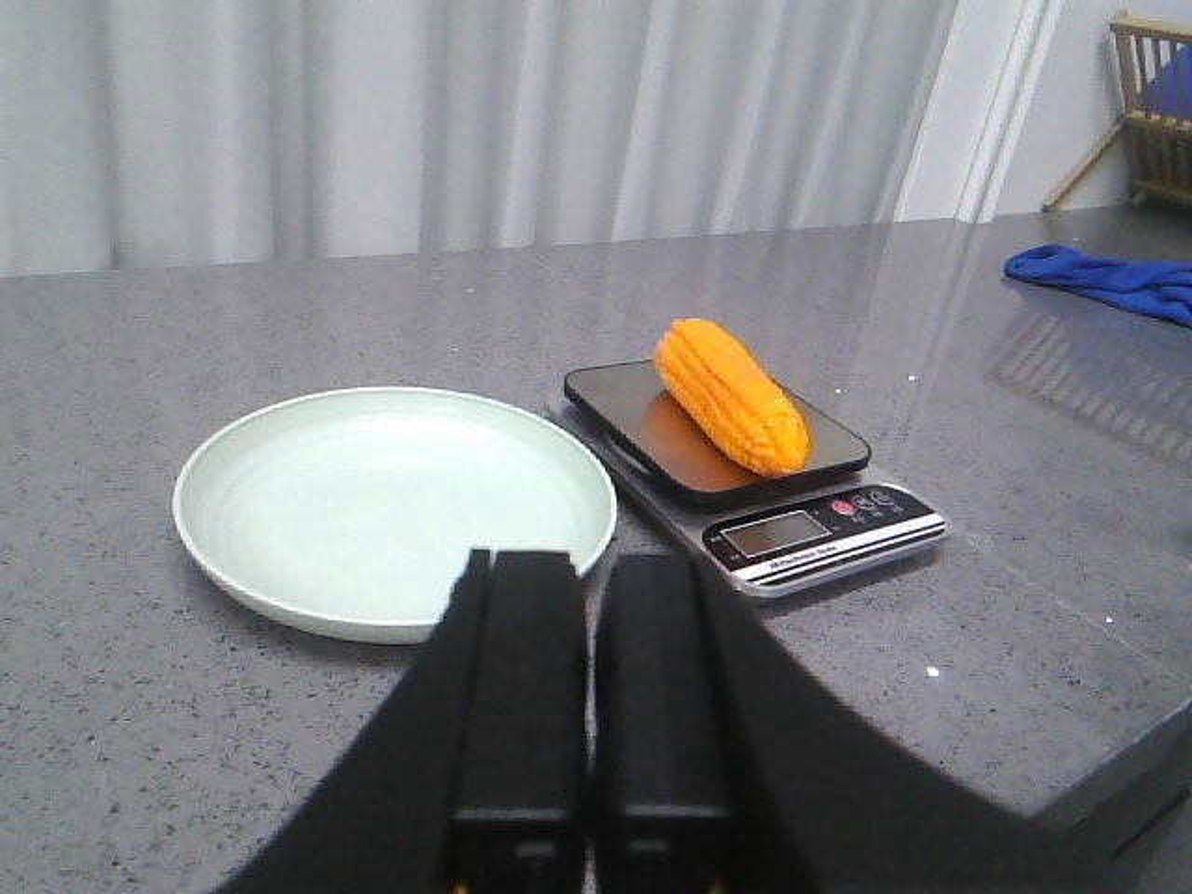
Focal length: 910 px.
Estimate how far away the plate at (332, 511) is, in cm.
39.6
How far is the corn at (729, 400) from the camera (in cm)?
48.8
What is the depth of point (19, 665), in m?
0.336
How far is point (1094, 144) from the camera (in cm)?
128.0
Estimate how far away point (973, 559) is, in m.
0.477
